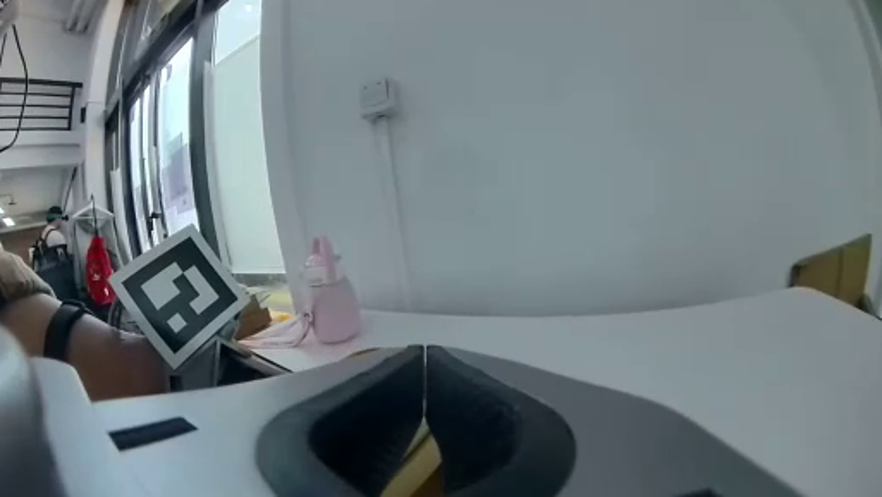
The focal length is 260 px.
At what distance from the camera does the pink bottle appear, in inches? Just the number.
17.7
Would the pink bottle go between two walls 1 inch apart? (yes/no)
No.
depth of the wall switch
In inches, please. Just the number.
21.7
